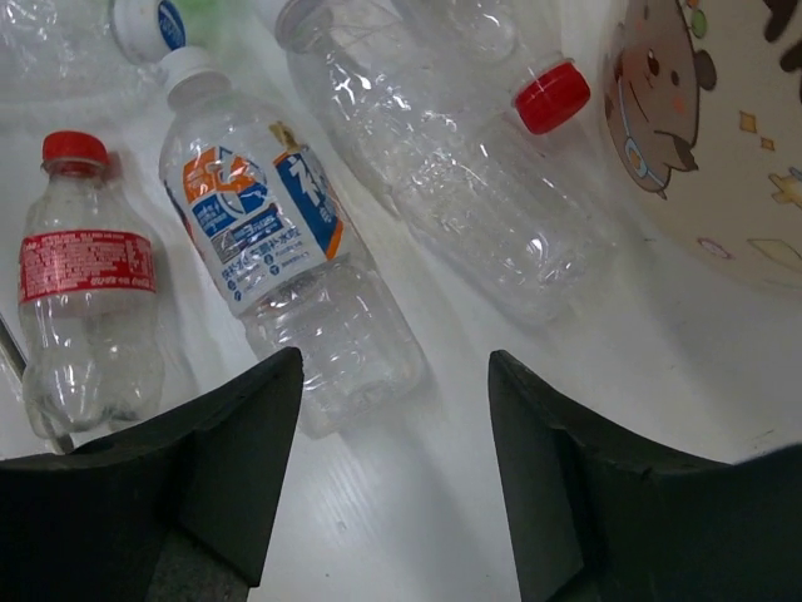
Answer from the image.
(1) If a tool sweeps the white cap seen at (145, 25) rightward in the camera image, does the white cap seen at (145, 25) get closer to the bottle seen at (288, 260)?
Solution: yes
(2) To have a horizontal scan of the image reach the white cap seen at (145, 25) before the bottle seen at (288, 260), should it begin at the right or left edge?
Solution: left
